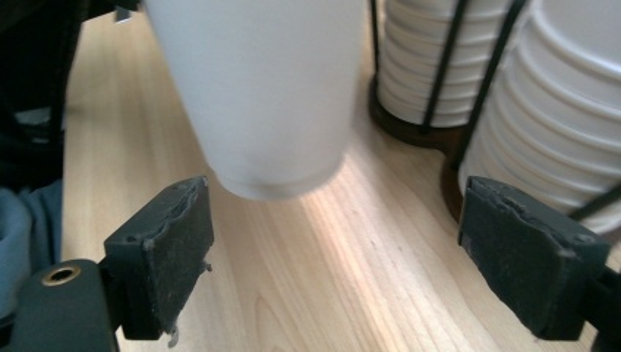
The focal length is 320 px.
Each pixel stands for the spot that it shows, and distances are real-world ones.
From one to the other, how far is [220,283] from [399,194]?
0.442 ft

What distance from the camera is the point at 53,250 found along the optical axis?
246mm

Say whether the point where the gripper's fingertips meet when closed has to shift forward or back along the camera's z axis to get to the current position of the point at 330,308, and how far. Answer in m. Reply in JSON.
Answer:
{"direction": "forward", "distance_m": 0.076}

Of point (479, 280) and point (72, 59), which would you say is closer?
point (479, 280)

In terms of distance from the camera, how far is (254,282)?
20.3 cm

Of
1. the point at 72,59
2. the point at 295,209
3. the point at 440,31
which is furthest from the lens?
the point at 72,59

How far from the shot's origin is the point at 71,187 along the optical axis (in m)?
0.269

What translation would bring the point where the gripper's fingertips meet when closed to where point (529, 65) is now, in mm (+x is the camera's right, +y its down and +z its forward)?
(80, -51, 15)

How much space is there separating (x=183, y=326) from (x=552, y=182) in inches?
8.36

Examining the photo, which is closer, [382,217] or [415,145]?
[382,217]

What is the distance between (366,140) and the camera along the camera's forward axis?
255 mm

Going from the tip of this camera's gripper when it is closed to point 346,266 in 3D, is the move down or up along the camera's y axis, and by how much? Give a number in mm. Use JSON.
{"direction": "down", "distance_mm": 51}

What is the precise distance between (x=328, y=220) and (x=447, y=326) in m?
0.094

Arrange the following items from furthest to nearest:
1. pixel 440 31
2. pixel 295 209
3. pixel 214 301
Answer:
1. pixel 295 209
2. pixel 214 301
3. pixel 440 31

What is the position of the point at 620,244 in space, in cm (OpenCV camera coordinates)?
(18.1, 4.0, 18.5)

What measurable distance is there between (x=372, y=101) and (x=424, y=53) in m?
0.073

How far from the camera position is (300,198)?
9.15 inches

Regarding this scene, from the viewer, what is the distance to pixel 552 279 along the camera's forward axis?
0.063 meters

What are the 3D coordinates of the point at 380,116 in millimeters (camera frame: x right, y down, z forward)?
(56, -47, 255)

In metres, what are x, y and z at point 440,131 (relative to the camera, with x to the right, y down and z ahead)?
(0.097, -0.033, 0.236)

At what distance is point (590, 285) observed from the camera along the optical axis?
2.38 inches

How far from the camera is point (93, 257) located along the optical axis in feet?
0.749

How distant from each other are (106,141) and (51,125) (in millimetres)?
83

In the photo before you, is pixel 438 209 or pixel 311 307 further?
pixel 438 209

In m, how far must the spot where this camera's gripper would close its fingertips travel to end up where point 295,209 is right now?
0.119

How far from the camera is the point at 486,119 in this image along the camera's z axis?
0.551ft
